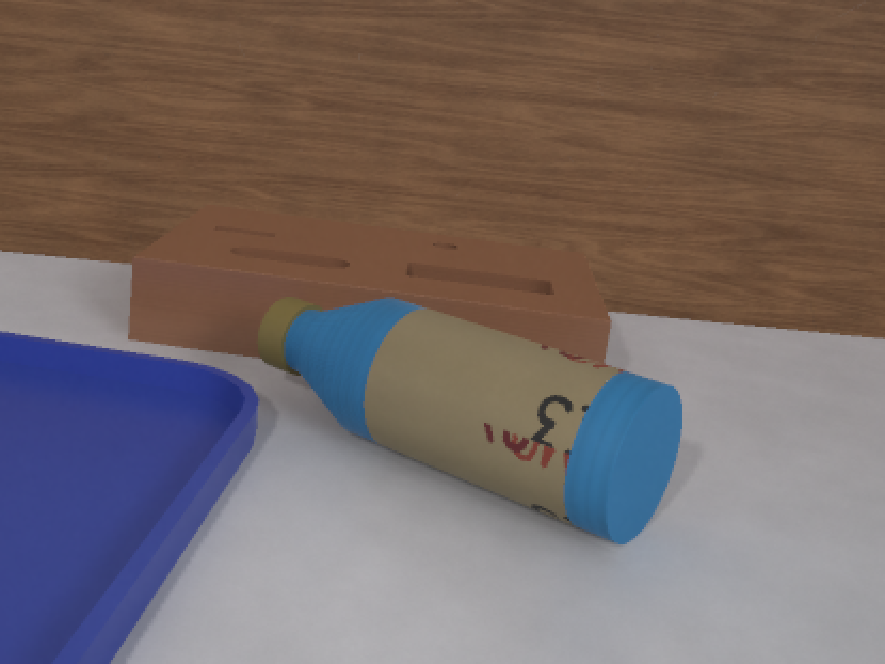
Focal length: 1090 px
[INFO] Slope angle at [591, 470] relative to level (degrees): 83
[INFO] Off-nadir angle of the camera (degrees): 73
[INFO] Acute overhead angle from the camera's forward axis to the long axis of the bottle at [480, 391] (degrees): 58
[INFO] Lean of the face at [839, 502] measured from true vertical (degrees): 90
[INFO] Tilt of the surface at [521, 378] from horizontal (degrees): 39
